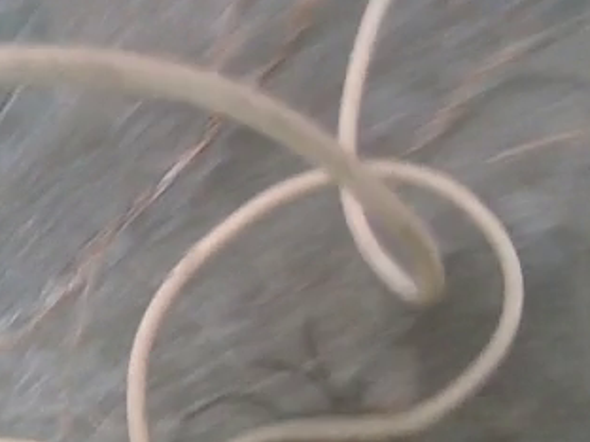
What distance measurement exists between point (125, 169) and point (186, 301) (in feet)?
0.08

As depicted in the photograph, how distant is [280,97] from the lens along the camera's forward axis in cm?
11.4

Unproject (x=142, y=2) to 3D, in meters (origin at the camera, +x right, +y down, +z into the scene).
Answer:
(-0.025, -0.036, 0.121)

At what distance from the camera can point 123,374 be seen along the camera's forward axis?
0.11 metres

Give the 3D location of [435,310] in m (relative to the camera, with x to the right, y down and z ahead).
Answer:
(0.019, 0.013, 0.105)

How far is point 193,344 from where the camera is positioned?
112mm

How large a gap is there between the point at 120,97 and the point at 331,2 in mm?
36

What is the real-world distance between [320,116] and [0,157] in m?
0.06

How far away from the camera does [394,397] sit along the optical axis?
0.10 m

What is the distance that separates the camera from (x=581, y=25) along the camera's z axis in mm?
106

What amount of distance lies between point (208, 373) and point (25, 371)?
0.107 feet

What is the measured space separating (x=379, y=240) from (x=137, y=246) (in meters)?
0.04

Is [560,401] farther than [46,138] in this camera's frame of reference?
No

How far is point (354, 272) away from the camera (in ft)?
0.36

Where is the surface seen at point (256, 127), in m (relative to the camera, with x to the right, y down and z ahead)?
(-0.006, -0.014, 0.114)

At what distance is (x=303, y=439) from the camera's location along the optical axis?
107 millimetres

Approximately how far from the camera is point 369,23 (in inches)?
4.43

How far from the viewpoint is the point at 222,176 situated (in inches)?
4.51
